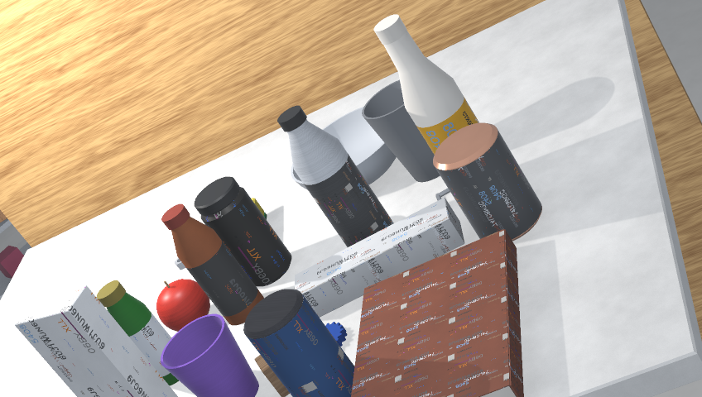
### What's the z-distance of the can at (x=299, y=346) from the camera?
About 1.18m.

### Give me the depth of the cup at (x=213, y=365).
About 1.29m.

### Quick one: depth of the box at (x=380, y=257)?
About 1.36m.

### Camera-to-spot at (x=564, y=90) range?
About 1.51m.

### I need the depth offset of the jar at (x=243, y=231) relative to the spot at (x=576, y=336), please.
About 0.35m.

